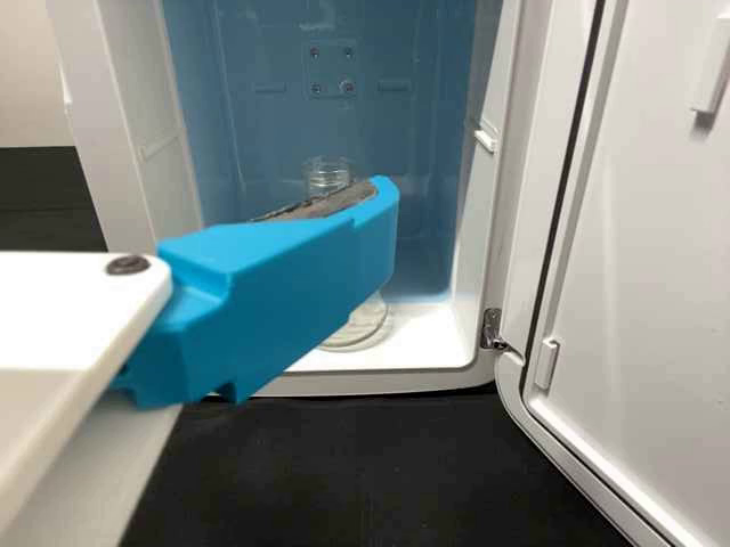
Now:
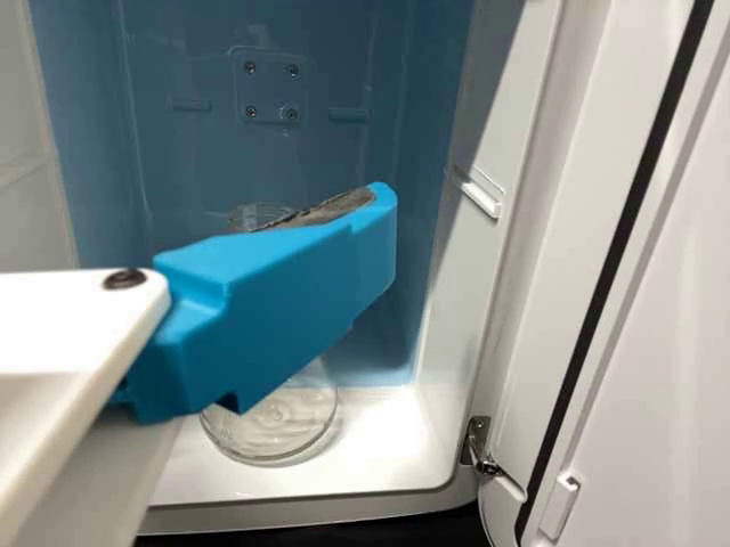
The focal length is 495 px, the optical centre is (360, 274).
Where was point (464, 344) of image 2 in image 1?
[478, 254]
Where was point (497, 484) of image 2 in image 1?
[506, 357]
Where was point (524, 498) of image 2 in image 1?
[523, 363]
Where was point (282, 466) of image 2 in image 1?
[345, 352]
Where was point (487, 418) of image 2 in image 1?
[498, 310]
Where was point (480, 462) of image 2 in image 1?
[493, 341]
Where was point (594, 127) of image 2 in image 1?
[548, 76]
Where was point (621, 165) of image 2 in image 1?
[564, 101]
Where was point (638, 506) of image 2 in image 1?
[592, 349]
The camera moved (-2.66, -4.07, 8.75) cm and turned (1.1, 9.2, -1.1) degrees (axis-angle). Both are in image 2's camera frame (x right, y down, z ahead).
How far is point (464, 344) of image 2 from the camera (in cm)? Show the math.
Match in image 1: (478, 254)
Lens distortion: small
With the camera's turn undone = (478, 254) rotated by (-1.1, -9.2, 1.1) degrees = (397, 265)
Shift in y = 265 - 344 = -79 px
Pixels from centre = 265 - 274 = -9 px
Depth = (focal length * move down - pixels from centre * move ahead) / shift = (495 * (-4.07) - (-9) * 8.75) / (-79) = (-2014.65 - (-78.75)) / (-79) = -1935.9 / (-79) = 24.5 cm
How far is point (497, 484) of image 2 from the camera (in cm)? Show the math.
Match in image 1: (506, 357)
Lens distortion: small
With the camera's turn undone = (506, 357) rotated by (-1.1, -9.2, 1.1) degrees = (422, 366)
Shift in y = 366 - 484 = -118 px
Pixels from centre = 366 - 274 = 92 px
Depth = (focal length * move down - pixels from centre * move ahead) / shift = (495 * (-4.07) - 92 * 8.75) / (-118) = (-2014.65 - 805) / (-118) = -2819.65 / (-118) = 23.9 cm
